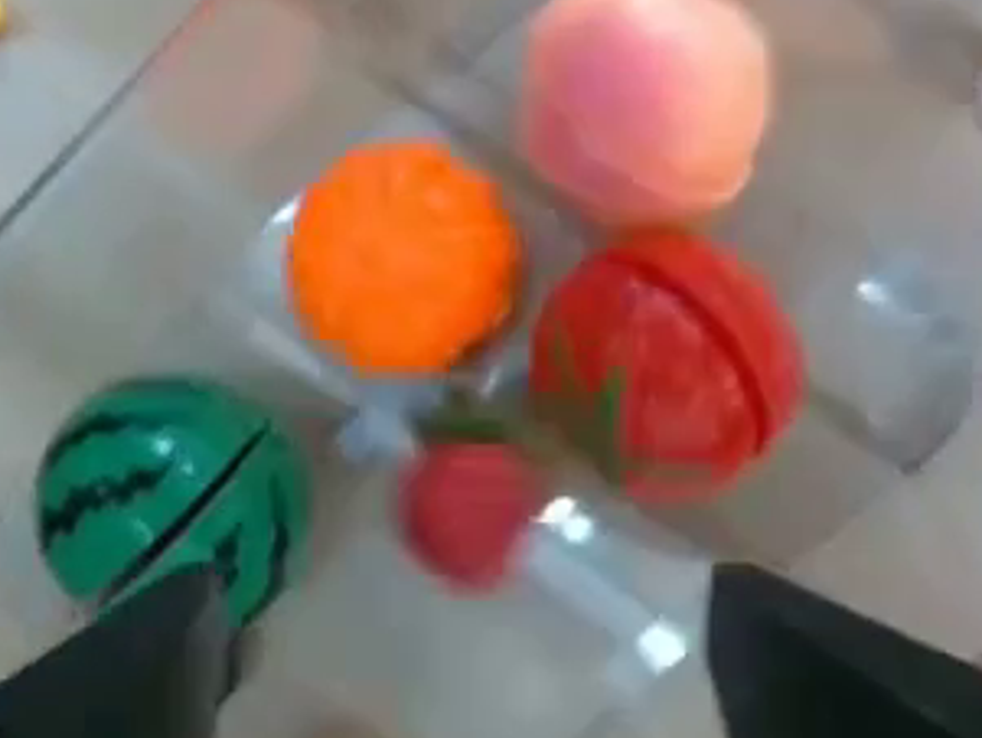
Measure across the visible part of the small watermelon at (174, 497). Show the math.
Physical size ≈ 5.8 cm
Edge pixels: (38, 485), (308, 510)
Apparent size = √((308 - 38)² + (510 - 485)²) = 271 px
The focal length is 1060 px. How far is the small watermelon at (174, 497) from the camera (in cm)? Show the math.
Distance = focal length · physical size / apparent size = 1060 · 5.8 / 271 = 22.7 cm
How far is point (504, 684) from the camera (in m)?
0.267
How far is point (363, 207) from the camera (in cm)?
22.8
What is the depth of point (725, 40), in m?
0.204
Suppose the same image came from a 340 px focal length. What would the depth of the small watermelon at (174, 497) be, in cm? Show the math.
Distance = focal length · physical size / apparent size = 340 · 5.8 / 271 = 7.3 cm
